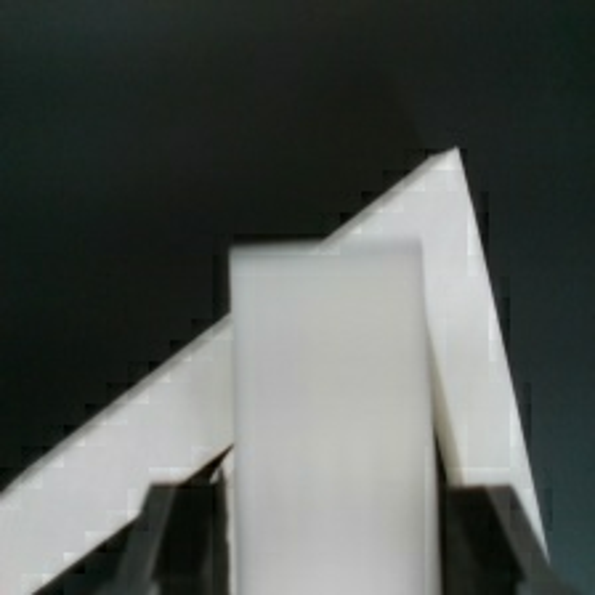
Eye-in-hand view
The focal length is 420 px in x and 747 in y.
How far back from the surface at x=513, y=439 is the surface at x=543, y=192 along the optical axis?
2.4 cm
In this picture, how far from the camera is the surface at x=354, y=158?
15.7 cm
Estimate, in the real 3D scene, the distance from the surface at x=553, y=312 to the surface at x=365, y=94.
8.6 cm
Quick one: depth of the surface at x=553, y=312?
16.0 cm
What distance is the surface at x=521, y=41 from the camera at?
15.4 cm
